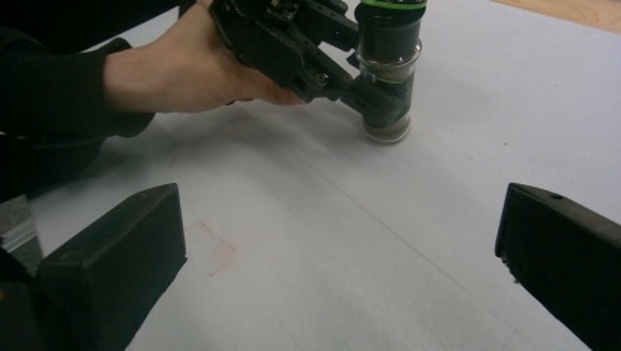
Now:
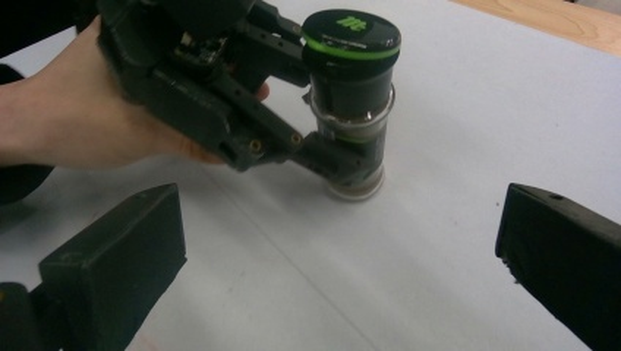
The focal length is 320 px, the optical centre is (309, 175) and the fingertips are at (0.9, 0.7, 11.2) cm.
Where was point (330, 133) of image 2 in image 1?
[372, 76]
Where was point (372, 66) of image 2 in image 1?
[406, 16]
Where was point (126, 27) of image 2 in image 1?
out of view
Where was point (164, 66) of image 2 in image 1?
[261, 19]
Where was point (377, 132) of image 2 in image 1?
[407, 76]
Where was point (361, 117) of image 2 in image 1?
[395, 60]
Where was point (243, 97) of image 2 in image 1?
[310, 46]
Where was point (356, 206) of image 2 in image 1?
[388, 148]
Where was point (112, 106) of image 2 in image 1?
[211, 58]
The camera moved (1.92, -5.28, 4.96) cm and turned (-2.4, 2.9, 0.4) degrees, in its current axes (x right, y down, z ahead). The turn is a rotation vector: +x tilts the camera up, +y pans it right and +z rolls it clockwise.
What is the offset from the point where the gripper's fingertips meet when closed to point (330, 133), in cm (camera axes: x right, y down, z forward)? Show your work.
Same point in image 1: (372, 76)
Lens distortion: small
Corrected for the turn = (372, 76) rotated by (2.4, -2.9, -0.4) degrees = (355, 62)
Shift in y = 62 - 133 = -71 px
Pixels from centre = 62 - 175 = -113 px
Depth = (focal length * move down - pixels from centre * move ahead) / shift = (320 * (-5.28) - (-113) * 4.96) / (-71) = (-1689.6 - (-560.48)) / (-71) = -1129.12 / (-71) = 15.9 cm
Right of the camera = (x - centre x) * depth / focal length = (330 - 309) * 15.9 / 320 = 1.0 cm
Down from the camera = (y - centre y) * depth / focal length = (133 - 175) * 15.9 / 320 = -2.1 cm
From the fingertips = (right, down, depth) - fingertips = (1.0, -2.1, 15.9) - (0.9, 0.7, 11.2) = (0.1, -2.8, 4.7) cm
Between the fingers? no
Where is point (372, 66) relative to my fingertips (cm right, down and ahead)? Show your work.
Same point in image 1: (406, 16)
Lens distortion: small
Corrected for the turn = (406, 16) rotated by (2.4, -2.9, -0.4) degrees = (389, 1)
Shift in y = 1 - 66 = -65 px
Pixels from centre = 1 - 175 = -174 px
Depth = (focal length * move down - pixels from centre * move ahead) / shift = (320 * (-5.28) - (-174) * 4.96) / (-65) = (-1689.6 - (-863.04)) / (-65) = -826.56 / (-65) = 12.7 cm
Right of the camera = (x - centre x) * depth / focal length = (372 - 309) * 12.7 / 320 = 2.5 cm
Down from the camera = (y - centre y) * depth / focal length = (66 - 175) * 12.7 / 320 = -4.3 cm
From the fingertips = (right, down, depth) - fingertips = (2.5, -4.3, 12.7) - (0.9, 0.7, 11.2) = (1.6, -5.0, 1.5) cm
Between the fingers? no
